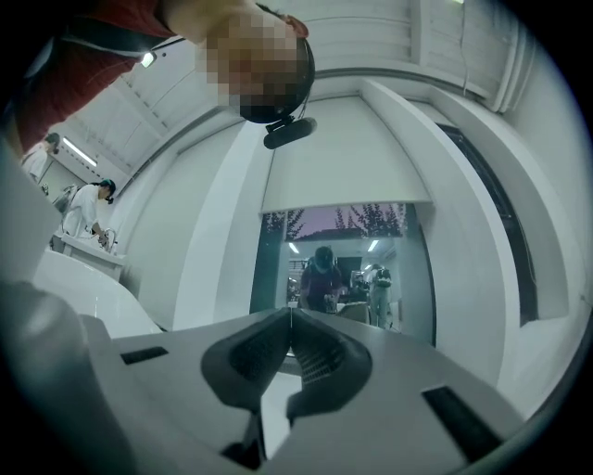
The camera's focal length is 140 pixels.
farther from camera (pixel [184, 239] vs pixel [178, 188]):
pixel [178, 188]
